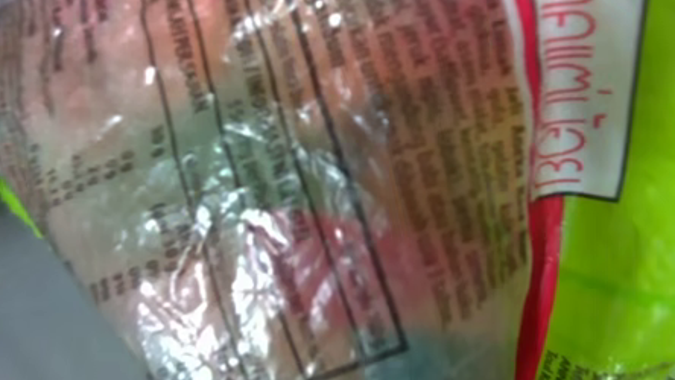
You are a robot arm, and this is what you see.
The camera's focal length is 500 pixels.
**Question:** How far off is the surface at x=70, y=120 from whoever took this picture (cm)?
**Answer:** 7.1

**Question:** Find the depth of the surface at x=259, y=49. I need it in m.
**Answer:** 0.067

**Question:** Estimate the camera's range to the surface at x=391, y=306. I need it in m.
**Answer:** 0.061

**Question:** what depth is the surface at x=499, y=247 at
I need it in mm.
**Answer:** 66

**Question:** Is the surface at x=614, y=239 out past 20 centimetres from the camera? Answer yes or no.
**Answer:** No

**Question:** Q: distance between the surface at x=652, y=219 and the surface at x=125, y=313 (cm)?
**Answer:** 7.6

